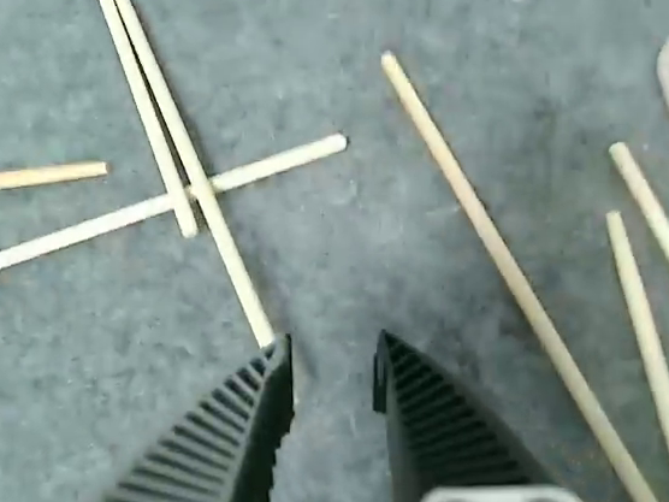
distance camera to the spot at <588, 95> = 18.5 centimetres
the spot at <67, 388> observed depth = 18.1 centimetres
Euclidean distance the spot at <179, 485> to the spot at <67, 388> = 11.8 centimetres
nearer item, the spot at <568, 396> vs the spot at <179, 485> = the spot at <179, 485>
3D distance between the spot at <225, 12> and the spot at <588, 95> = 13.6 centimetres
